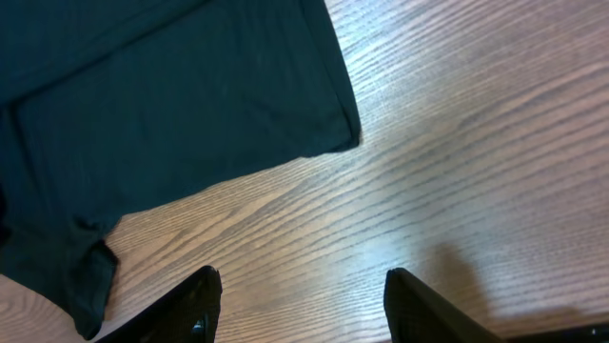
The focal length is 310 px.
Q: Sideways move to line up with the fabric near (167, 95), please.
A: 13.7 centimetres left.
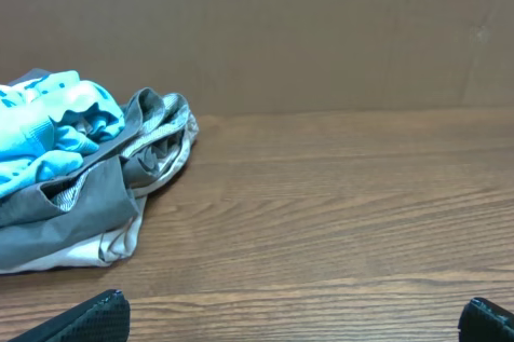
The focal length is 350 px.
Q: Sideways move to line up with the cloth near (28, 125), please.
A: 21.8 centimetres left.
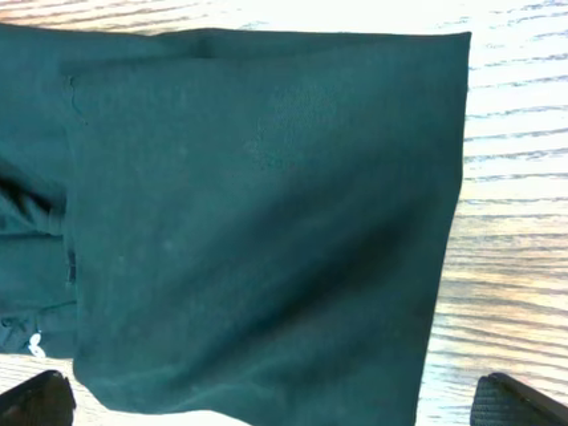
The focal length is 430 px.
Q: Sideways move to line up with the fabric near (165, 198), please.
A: 5.6 centimetres left.
